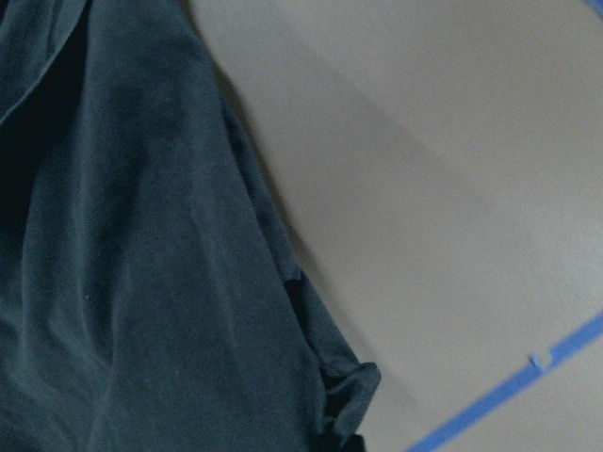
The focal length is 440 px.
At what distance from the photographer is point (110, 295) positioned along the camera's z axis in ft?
0.735

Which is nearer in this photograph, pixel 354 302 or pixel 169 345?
pixel 169 345

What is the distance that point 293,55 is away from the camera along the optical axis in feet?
0.691

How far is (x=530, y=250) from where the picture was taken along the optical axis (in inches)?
8.95

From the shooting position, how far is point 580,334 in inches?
9.35

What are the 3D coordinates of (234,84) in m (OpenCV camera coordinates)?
(-0.034, -0.070, 0.217)

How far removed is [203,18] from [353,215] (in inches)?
4.83

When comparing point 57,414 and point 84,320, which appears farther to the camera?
point 57,414

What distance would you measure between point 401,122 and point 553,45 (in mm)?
76

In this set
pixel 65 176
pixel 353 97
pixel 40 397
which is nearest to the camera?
pixel 353 97

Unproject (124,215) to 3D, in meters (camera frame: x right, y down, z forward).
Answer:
(-0.091, -0.005, 0.223)

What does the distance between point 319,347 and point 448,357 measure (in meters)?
0.082

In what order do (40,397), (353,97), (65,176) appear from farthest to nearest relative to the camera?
(40,397) → (65,176) → (353,97)

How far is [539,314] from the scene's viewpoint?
236mm

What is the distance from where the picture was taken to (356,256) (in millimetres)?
236

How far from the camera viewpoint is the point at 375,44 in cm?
20.6

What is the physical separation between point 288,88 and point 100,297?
143 millimetres

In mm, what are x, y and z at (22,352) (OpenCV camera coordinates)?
(-163, 75, 253)

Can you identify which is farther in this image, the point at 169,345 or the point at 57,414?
the point at 57,414

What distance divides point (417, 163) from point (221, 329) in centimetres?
12.8

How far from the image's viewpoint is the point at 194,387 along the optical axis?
213 mm

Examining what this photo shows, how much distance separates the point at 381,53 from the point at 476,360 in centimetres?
17.4

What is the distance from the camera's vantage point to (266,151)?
224 millimetres
